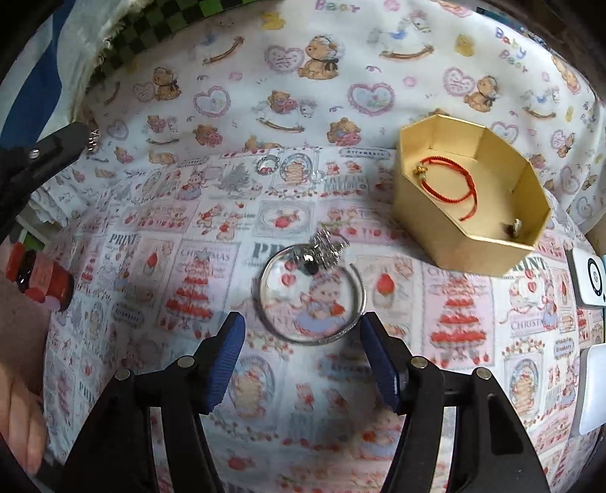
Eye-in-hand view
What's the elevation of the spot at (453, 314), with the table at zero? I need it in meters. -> About 0.000m.
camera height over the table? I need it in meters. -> About 0.132m.
